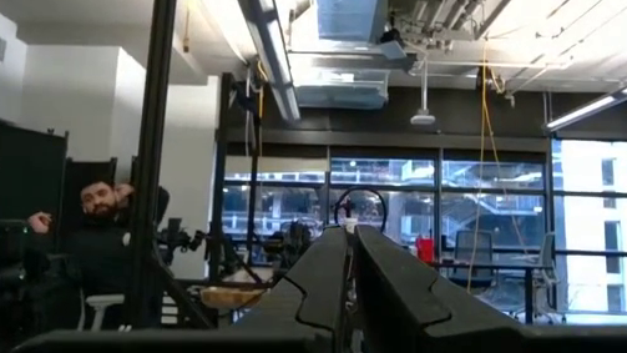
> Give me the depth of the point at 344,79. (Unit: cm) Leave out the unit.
436.5
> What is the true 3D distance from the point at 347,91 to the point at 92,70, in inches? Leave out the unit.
99.6
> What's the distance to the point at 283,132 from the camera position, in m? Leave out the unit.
4.848
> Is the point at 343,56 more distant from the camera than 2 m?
yes
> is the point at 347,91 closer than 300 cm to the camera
no
